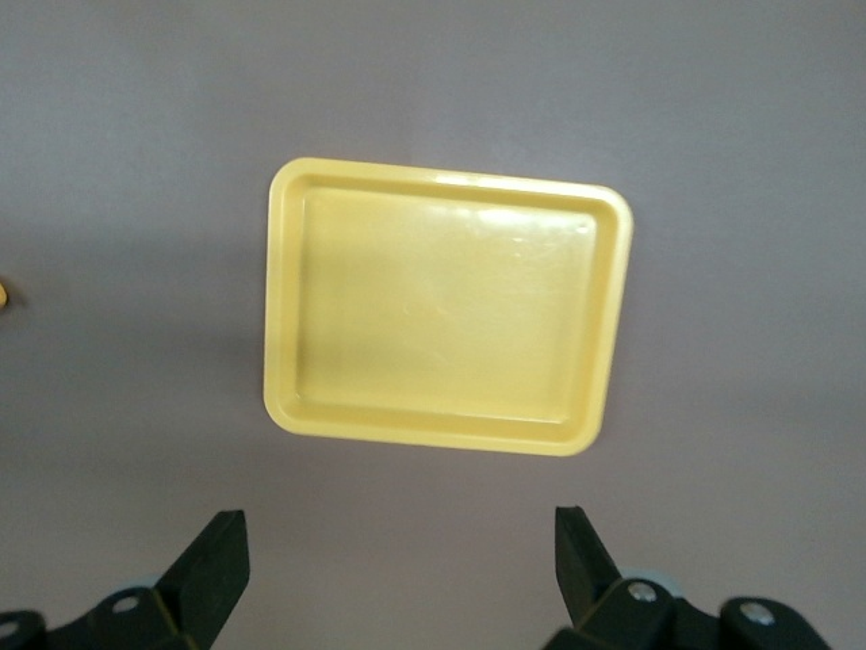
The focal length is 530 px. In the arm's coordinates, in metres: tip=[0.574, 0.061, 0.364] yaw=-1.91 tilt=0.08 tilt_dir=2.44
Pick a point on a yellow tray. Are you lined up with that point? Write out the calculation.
Yellow tray: pixel (443, 304)
Where the gripper would land: (432, 316)
Gap right in the image ≈ 0.011 m
Gap up in the image ≈ 0.013 m
Image right, in the arm's axes = (cos(yaw), sin(yaw)) = (cos(-1.91), sin(-1.91)) = (-0.333, -0.943)
Image up, in the arm's axes = (-sin(yaw), cos(yaw)) = (0.943, -0.333)
Move = gap right · image right + gap up · image up = 0.011 · (-0.333, -0.943) + 0.013 · (0.943, -0.333) = (0.009, -0.015) m
New position = tip + move = (0.574, 0.061) + (0.009, -0.015) = (0.583, 0.046) m
Distance to move = √(0.009² + (-0.015)²) = 0.017 m
Lined up (within 0.02 m)? 0.017 < 0.02, so yes
